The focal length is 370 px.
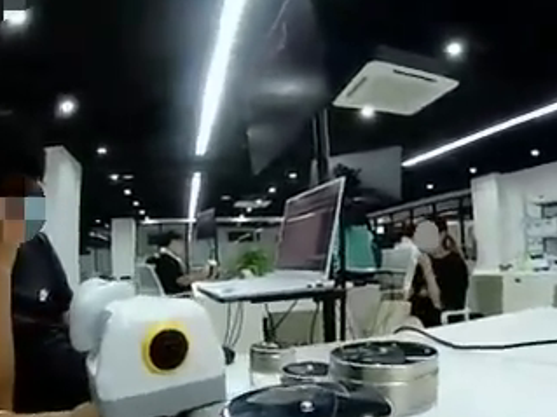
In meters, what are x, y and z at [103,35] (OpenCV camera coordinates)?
(-1.488, -1.536, 2.659)

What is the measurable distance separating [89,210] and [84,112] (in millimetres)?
2236

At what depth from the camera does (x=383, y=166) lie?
2122mm

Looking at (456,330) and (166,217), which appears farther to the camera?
(166,217)

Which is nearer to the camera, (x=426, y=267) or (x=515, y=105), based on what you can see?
(x=426, y=267)

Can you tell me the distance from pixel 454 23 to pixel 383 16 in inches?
24.08

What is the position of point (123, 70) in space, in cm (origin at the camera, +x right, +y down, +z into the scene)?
(-152.4, -140.9, 323.7)

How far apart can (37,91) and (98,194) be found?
8.840 feet

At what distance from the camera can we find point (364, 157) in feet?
7.25

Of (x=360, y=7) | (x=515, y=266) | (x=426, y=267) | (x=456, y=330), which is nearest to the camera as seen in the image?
(x=456, y=330)

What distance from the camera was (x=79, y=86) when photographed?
3.34 m

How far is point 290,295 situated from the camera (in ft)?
2.50

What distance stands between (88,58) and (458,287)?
365.0 cm

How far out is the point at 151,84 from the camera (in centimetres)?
356.9

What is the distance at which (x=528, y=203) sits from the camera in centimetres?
454.8

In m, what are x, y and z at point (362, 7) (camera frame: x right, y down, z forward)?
(0.597, -1.585, 2.501)

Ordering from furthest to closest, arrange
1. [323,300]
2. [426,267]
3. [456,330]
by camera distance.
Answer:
[426,267], [323,300], [456,330]

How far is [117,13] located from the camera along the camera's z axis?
2.41m

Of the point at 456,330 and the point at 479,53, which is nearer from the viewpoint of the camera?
the point at 456,330

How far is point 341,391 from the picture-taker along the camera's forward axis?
111mm

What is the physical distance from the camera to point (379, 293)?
2.06 meters

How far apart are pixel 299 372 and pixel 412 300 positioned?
7.394 ft

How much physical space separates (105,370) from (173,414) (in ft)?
0.15
